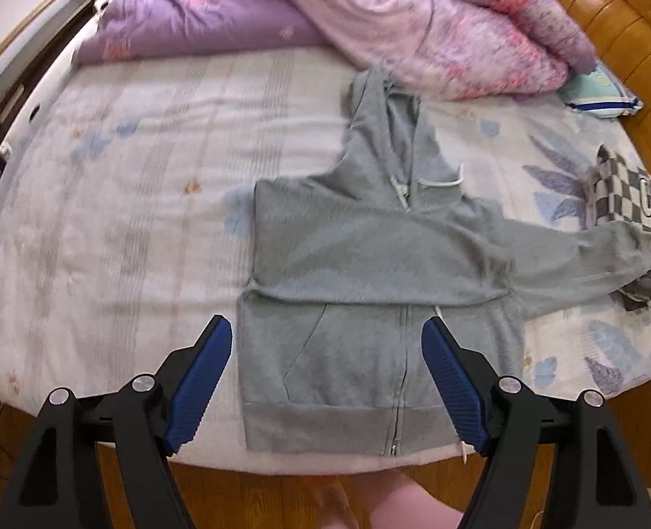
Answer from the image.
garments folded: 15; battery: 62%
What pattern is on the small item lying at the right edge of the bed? Black and white checks
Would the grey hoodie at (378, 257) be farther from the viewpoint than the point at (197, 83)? No.
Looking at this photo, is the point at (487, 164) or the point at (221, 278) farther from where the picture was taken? point at (487, 164)
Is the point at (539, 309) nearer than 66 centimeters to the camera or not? Yes.
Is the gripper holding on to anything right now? No, both of its jaws are open with nothing between them gripped.
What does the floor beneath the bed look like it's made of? It looks like it is made of brown wood or a wood-look material.
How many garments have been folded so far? 15 garments
